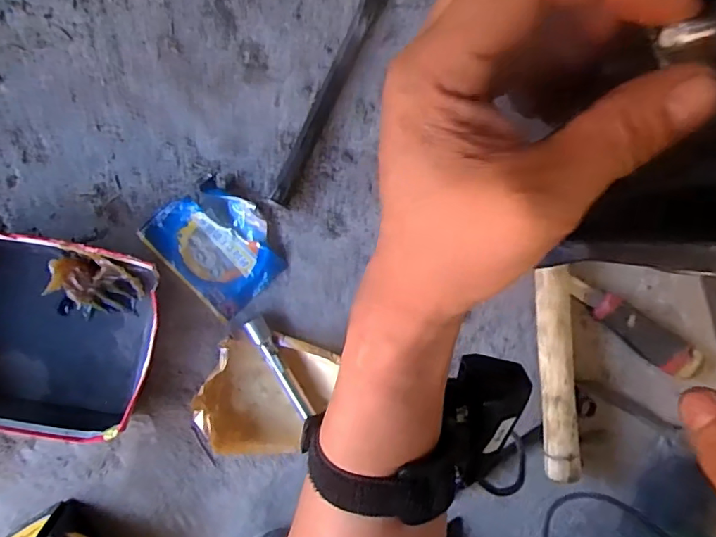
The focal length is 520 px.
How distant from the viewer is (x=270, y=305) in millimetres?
509

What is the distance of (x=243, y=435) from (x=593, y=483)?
0.383 meters

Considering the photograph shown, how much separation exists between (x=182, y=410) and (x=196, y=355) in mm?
57

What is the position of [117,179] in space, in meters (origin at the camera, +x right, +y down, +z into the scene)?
(-0.226, -0.084, 0.471)

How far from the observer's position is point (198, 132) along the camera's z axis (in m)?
0.482

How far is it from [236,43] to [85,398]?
366mm

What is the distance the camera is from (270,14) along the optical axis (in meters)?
0.482

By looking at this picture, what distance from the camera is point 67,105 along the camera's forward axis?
0.452 metres

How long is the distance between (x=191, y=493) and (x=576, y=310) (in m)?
0.438

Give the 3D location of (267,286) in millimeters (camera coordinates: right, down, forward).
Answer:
(-89, 17, 505)

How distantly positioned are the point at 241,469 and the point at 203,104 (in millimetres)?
359

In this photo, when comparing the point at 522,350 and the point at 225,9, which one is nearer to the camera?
the point at 225,9

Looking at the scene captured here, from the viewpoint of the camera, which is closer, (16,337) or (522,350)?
(16,337)

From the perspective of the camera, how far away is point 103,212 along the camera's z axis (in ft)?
1.545

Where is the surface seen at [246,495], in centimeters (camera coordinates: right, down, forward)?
(-11.5, 23.1, 52.2)

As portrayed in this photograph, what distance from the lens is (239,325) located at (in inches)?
19.86

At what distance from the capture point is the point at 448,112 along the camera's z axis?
0.541ft

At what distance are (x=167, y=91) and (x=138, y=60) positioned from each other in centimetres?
3.7

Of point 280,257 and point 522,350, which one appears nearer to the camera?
point 280,257

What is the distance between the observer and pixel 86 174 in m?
0.462

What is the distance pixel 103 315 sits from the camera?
0.473 metres
